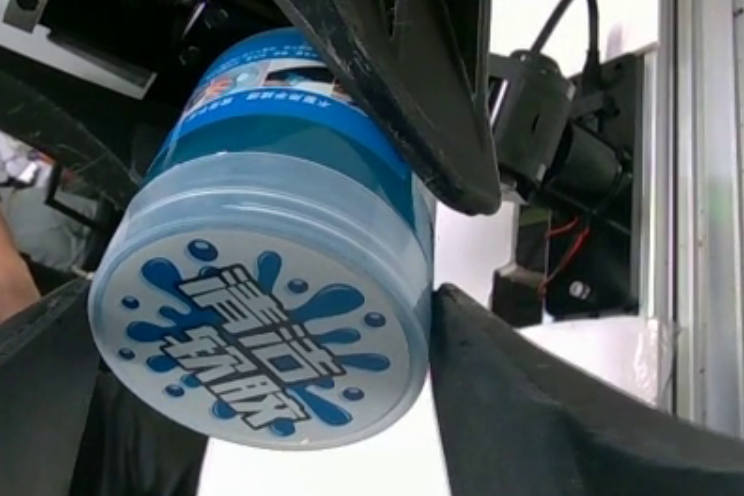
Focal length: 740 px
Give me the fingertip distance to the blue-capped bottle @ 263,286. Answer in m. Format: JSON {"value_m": 0.026}
